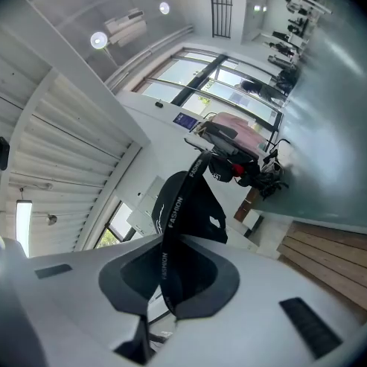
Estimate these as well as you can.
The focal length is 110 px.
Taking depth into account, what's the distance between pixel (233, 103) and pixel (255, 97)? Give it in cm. My estimate is 81.0 centimeters.
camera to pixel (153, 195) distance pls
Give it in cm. It's roughly 165.1 centimeters from the lens.
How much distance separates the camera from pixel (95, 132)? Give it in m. The camera is 1.374 meters from pixel (95, 132).
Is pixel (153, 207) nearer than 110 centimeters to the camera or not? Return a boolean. False
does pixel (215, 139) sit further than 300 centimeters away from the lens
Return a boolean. False
